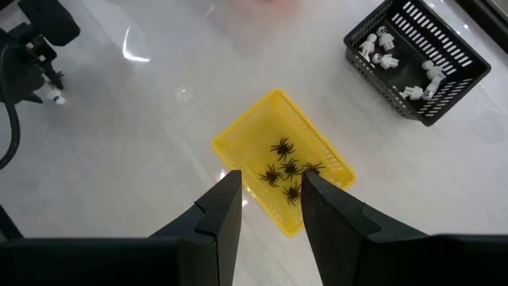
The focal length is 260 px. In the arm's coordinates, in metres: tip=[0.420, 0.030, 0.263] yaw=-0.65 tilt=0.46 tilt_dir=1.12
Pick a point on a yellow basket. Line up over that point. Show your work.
Yellow basket: pixel (238, 135)
Spot straight below the gripper: (278, 173)
Gap right in the picture ≈ -0.055 m
Gap up in the picture ≈ 0.052 m
Picture right, in the arm's axes = (cos(yaw), sin(yaw)) = (cos(-0.65), sin(-0.65)) = (0.796, -0.605)
Picture up, in the arm's axes = (-sin(yaw), cos(yaw)) = (0.605, 0.796)
Move = gap right * picture right + gap up * picture up = -0.055 * (0.796, -0.605) + 0.052 * (0.605, 0.796) = (-0.012, 0.075) m
Target = tip + move = (0.420, 0.030) + (-0.012, 0.075) = (0.408, 0.105) m
Length of the move = sqrt((-0.012)^2 + 0.075^2) = 0.076 m
Lined up to begin with (within 0.02 m)? 0.076 >= 0.02, so no
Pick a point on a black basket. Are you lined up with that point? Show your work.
Black basket: pixel (444, 75)
Spot straight below the gripper: (278, 173)
Gap right in the picture ≈ 0.236 m
Gap up in the picture ≈ 0.137 m
Picture right, in the arm's axes = (cos(yaw), sin(yaw)) = (cos(-0.65), sin(-0.65)) = (0.796, -0.605)
Picture up, in the arm's axes = (-sin(yaw), cos(yaw)) = (0.605, 0.796)
Move = gap right * picture right + gap up * picture up = 0.236 * (0.796, -0.605) + 0.137 * (0.605, 0.796) = (0.271, -0.034) m
Target = tip + move = (0.420, 0.030) + (0.271, -0.034) = (0.691, -0.004) m
Length of the move = sqrt(0.271^2 + (-0.034)^2) = 0.273 m
Lined up (within 0.02 m)? 0.273 >= 0.02, so no
